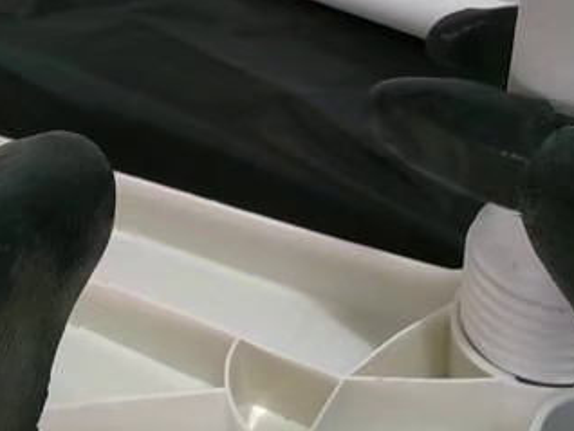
Question: Looking at this photo, what's the depth of the spot at (327, 112)? Round it. Answer in a sentence.
Answer: As far as I can tell, the spot at (327, 112) is 38 cm from the camera.

Question: Please report the distance between the lens and the spot at (248, 165). Round it. Answer in a sentence.
Answer: The camera sees the spot at (248, 165) at a depth of 35 cm.

Question: What is the Euclidean distance between the spot at (147, 390) and the spot at (569, 419)? Round it. Answer in a sentence.
Answer: Between the spot at (147, 390) and the spot at (569, 419), the distance is 13 cm.

Question: Depth order question: does the spot at (109, 372) come after the spot at (435, 6) going away from the camera? (yes/no)
Answer: No.

Question: Let me check the distance from the spot at (242, 348) to the spot at (109, 372). Round it. Answer in a sentence.
Answer: Measured in 3D, the distance from the spot at (242, 348) to the spot at (109, 372) is 5 cm.

Question: what is distance between the spot at (435, 6) and the spot at (327, 112)
Round it. Answer in a sentence.
Answer: The distance from the spot at (435, 6) to the spot at (327, 112) is 11 cm.

